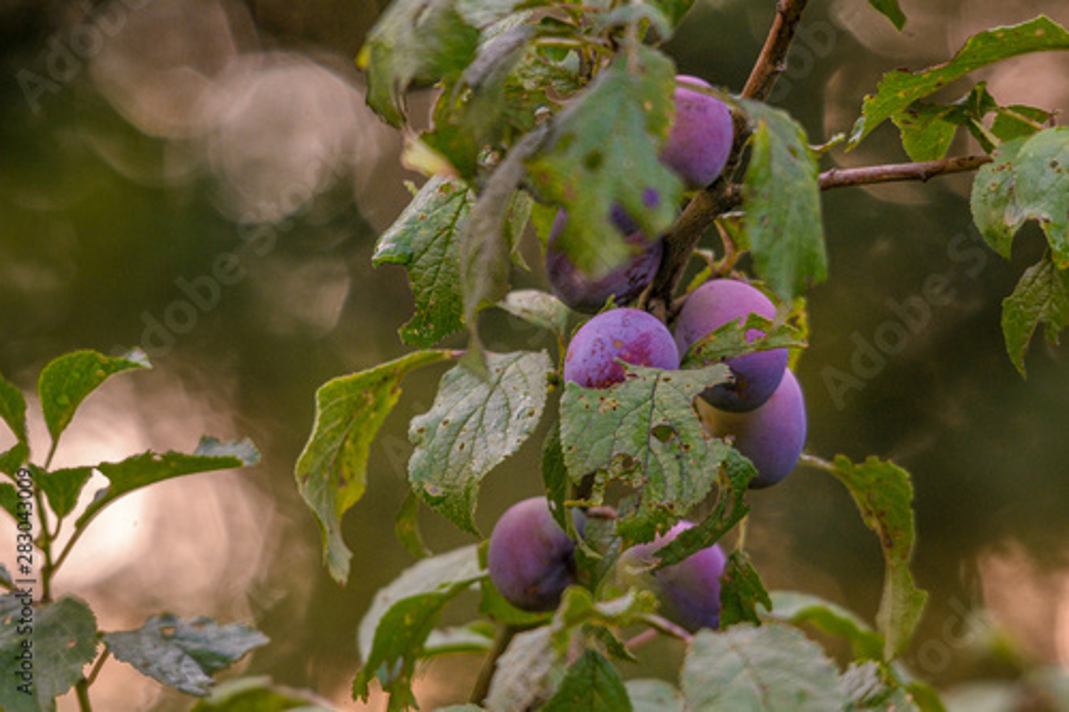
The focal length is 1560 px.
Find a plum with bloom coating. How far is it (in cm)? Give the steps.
Pixel: (531, 556)
Endpoints: (529, 499), (535, 610)
Size in the image = √((535 − 529)² + (610 − 499)²) = 111 px
True size ≈ 3.9 cm
Distance = focal length × true size ÷ size in the image = 1560 × 3.9 ÷ 111 = 54.8 cm
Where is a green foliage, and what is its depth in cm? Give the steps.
Pixel: (349, 445)
Endpoints: (328, 567), (383, 364)
Size in the image = √((383 − 328)² + (567 − 364)²) = 210 px
True size ≈ 7.3 cm
Distance = focal length × true size ÷ size in the image = 1560 × 7.3 ÷ 210 = 54.2 cm
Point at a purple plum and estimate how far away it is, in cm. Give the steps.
Pixel: (742, 366)
Endpoints: (708, 283), (757, 405)
Size in the image = √((757 − 708)² + (405 − 283)²) = 131 px
True size ≈ 4.3 cm
Distance = focal length × true size ÷ size in the image = 1560 × 4.3 ÷ 131 = 51.2 cm
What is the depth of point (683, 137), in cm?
45.9
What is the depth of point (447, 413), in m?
0.496
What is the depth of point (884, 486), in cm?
54.5
